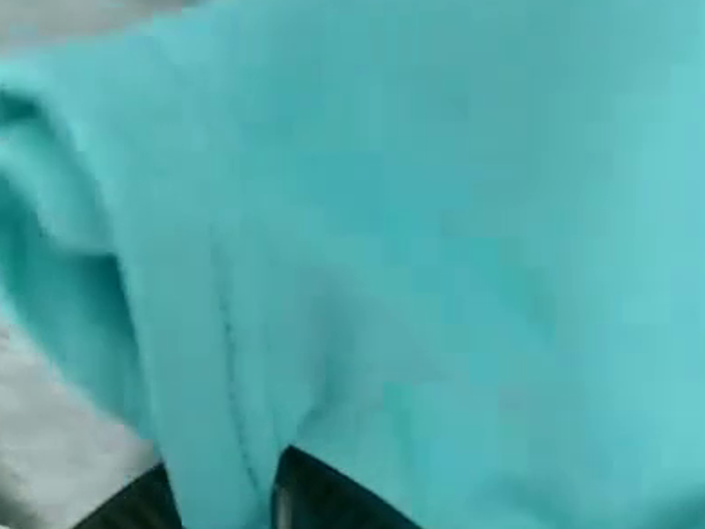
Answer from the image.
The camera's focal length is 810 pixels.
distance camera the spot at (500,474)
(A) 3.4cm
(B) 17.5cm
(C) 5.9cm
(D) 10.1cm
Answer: B
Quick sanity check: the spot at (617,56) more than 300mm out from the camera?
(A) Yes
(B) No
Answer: B
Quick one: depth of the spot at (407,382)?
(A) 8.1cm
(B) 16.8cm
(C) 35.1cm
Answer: B
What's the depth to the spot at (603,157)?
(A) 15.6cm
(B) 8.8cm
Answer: A
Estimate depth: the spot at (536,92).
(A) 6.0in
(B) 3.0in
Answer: A
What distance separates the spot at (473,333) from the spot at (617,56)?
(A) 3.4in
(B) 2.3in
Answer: B
